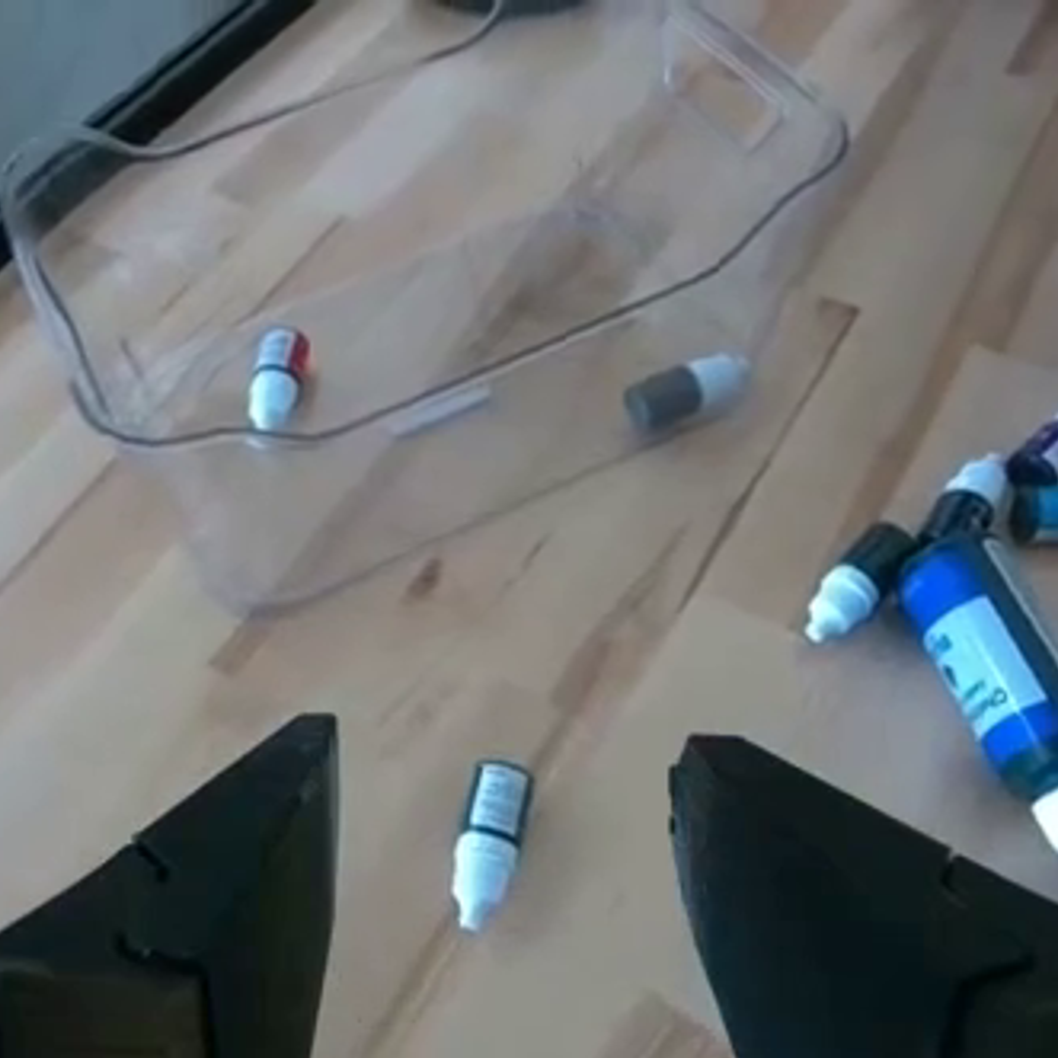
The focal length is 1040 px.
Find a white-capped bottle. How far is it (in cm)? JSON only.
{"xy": [500, 784], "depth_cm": 30.9}
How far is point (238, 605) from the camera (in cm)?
37.5
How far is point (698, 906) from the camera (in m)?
0.099
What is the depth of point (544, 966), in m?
0.296
